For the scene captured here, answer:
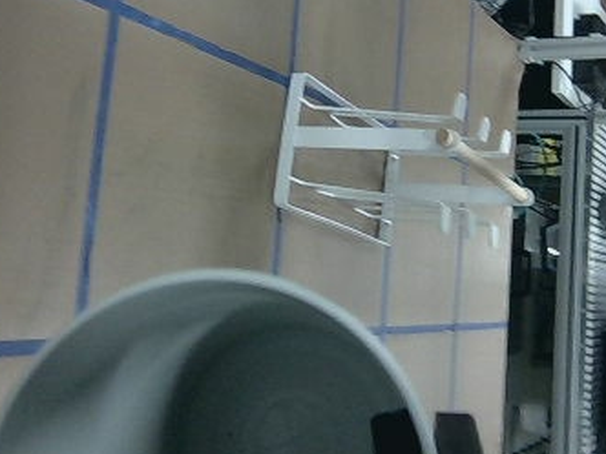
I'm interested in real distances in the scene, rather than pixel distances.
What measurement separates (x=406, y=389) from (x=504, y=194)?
774mm

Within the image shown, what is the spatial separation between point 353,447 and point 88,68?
441 millimetres

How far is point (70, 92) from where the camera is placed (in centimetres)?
57.6

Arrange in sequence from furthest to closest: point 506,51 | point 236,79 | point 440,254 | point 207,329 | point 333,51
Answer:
point 506,51 > point 440,254 > point 333,51 > point 236,79 > point 207,329

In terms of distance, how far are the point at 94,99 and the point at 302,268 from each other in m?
0.32

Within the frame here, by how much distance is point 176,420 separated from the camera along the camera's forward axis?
8.20 inches

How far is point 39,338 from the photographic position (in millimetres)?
572

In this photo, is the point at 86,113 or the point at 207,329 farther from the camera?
the point at 86,113

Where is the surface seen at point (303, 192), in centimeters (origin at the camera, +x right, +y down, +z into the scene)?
(0.1, -3.4, 83.8)

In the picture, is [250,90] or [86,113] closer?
[86,113]

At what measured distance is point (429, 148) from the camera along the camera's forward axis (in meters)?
0.72

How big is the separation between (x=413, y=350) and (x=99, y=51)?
62.9 cm

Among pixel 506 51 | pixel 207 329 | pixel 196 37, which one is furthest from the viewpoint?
pixel 506 51

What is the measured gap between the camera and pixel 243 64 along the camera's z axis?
2.437 feet

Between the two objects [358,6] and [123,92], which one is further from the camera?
[358,6]

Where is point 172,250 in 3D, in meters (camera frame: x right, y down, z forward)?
(-0.102, 0.018, 0.677)

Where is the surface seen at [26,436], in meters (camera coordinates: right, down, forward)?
(-0.050, 0.038, 0.161)

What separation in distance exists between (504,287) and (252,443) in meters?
1.22

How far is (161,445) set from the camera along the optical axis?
8.03 inches

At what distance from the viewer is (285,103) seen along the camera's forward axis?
80.1 cm

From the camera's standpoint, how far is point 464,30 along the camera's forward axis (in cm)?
119.0

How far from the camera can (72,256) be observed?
589mm

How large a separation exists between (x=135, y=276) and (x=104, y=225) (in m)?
0.05
